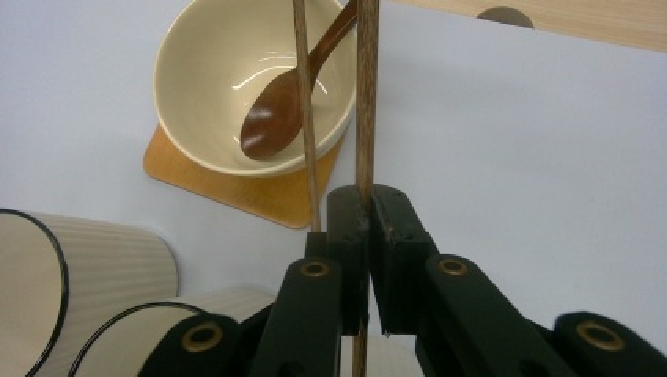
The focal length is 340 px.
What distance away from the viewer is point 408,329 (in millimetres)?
81

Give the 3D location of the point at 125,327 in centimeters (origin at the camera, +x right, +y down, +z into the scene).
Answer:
(-9.3, 6.2, 15.2)

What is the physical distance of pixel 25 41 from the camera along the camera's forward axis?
29.5cm

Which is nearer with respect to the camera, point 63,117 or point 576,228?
point 576,228

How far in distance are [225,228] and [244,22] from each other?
140mm

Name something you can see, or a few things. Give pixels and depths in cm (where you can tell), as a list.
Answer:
- chopsticks [362, 95]
- mugs [77, 259]: 16.0 cm

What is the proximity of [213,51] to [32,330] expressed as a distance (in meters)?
0.208

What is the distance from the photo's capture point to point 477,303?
0.061 m

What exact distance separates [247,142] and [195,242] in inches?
3.30

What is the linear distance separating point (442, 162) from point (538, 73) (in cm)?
9.3

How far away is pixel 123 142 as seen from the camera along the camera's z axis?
267mm

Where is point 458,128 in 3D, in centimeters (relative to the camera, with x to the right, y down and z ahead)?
(8.8, -4.4, 23.7)

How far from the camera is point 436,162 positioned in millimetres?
235

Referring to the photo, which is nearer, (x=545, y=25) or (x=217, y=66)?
(x=217, y=66)

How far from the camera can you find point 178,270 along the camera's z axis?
243 millimetres

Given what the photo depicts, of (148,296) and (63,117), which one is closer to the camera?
(148,296)

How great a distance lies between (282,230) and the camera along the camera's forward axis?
0.786 feet

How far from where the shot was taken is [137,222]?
0.835 feet
